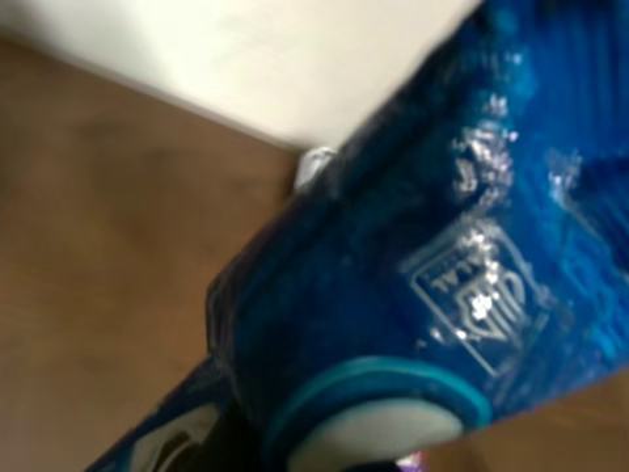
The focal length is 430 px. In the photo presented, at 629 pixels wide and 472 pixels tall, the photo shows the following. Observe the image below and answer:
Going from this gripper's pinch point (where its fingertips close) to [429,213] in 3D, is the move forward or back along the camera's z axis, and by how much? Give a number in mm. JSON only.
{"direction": "back", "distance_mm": 28}

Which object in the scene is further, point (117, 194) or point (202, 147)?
point (202, 147)

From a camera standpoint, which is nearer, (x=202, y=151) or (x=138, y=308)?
(x=138, y=308)

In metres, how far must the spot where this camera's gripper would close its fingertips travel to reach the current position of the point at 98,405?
0.380

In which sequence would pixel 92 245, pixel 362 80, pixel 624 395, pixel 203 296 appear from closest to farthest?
pixel 92 245
pixel 203 296
pixel 362 80
pixel 624 395

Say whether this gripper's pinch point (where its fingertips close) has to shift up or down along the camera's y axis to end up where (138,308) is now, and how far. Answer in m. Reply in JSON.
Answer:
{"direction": "down", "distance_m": 0.044}

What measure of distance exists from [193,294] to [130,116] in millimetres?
233

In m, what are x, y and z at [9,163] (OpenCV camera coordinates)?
(-0.316, -0.076, 0.418)

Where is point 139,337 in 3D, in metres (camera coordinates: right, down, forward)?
(-0.183, 0.106, 0.432)

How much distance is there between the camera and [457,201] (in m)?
0.066

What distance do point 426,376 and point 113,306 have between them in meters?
0.429

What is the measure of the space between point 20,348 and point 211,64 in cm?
36.7

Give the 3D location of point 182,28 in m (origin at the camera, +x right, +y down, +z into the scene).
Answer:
(-0.146, -0.230, 0.460)

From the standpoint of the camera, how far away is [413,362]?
0.067 m

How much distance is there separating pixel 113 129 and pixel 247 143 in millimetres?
175

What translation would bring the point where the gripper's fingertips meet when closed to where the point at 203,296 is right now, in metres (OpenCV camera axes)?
(-0.120, 0.036, 0.388)

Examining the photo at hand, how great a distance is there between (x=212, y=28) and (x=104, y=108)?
0.162 metres

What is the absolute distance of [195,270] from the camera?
0.488 m

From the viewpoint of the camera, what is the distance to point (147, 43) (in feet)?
1.574

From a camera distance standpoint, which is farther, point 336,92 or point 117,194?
point 336,92

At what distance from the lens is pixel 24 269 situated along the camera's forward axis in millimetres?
396

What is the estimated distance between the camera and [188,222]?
503mm

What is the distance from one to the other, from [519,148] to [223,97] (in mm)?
536

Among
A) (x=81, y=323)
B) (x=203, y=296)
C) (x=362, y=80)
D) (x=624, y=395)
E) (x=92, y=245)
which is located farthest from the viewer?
(x=624, y=395)

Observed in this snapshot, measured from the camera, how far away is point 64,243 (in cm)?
42.3

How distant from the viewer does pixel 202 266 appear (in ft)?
1.624

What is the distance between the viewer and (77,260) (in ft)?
1.392
